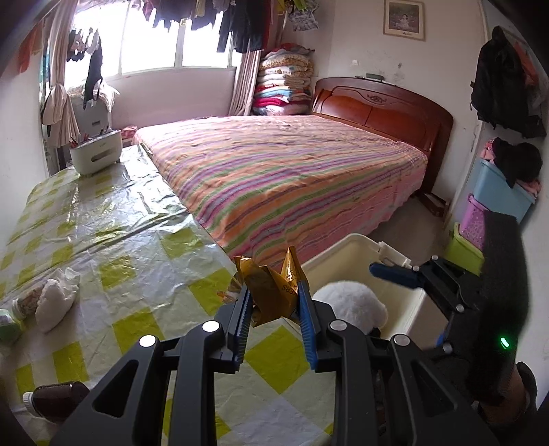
(1) In three-dimensional space, how far apart are point (237,180) and point (338,191)? No need to be exact.
Solution: 30cm
(2) depth from camera for point (338,191)
No need to be exact.
Solution: I'd estimate 60cm.
(3) what's the real distance point (150,141) to point (416,185)
No need to be exact.
Solution: ~185cm
(4) Please tell me whether point (416,185) or point (150,141) is farther from the camera.
Solution: Point (416,185) is deeper.
(5) From this vantage point, how far off is point (351,237)? No need to be exact.
Solution: Maybe 34cm.
